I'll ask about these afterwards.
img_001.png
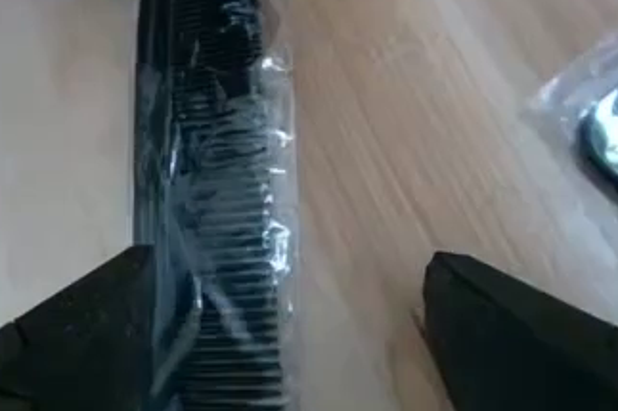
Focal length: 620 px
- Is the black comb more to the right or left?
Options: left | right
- left
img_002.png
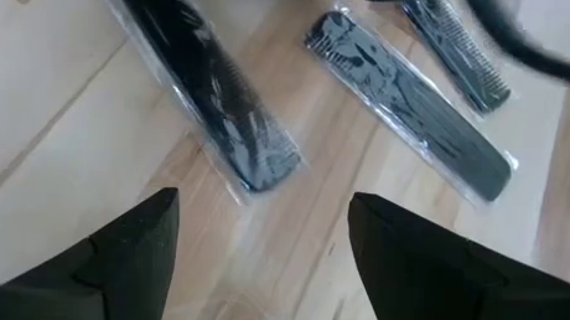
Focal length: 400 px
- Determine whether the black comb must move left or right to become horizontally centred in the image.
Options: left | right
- left
